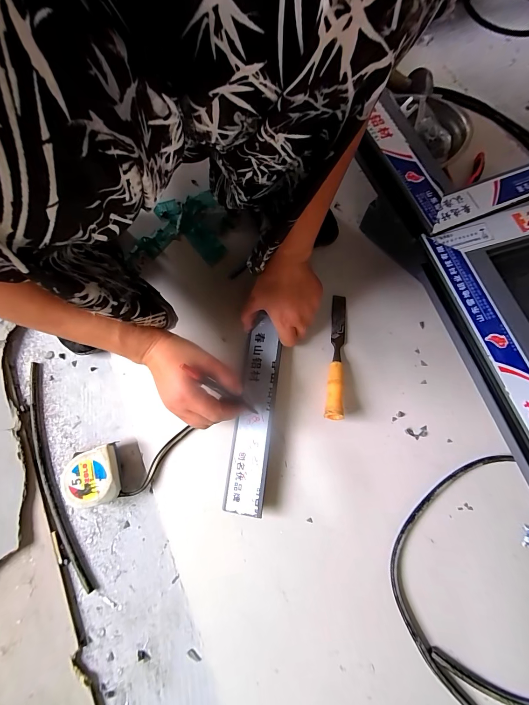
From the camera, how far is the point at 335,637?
0.356 metres

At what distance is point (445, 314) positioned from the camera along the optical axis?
391 mm

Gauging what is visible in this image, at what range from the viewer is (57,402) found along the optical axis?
1.428ft

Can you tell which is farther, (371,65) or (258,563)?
(258,563)

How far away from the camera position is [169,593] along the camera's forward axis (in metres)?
0.369

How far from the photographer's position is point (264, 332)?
0.439 metres

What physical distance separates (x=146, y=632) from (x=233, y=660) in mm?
108

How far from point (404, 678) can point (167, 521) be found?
0.328 meters

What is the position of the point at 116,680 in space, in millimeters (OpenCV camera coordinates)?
(-169, 376, 345)

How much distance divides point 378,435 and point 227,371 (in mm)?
232

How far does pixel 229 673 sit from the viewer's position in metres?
0.348

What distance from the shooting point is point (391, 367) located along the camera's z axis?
456 mm

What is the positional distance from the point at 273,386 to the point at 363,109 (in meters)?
0.307

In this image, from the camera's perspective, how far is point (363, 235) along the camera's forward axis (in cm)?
51.5

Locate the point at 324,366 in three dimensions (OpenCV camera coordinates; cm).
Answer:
(8.8, 2.0, 44.1)

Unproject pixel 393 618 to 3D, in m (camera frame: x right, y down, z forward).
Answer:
(0.153, 0.318, 0.359)

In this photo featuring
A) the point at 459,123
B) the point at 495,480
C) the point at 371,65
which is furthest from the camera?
the point at 459,123

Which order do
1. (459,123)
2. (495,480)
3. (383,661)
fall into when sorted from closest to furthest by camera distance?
(383,661) → (495,480) → (459,123)

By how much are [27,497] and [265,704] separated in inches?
14.77

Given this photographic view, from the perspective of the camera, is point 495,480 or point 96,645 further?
point 495,480

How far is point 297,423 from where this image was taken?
1.389ft

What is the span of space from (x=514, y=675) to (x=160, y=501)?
460 mm

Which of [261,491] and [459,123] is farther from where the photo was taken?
[459,123]
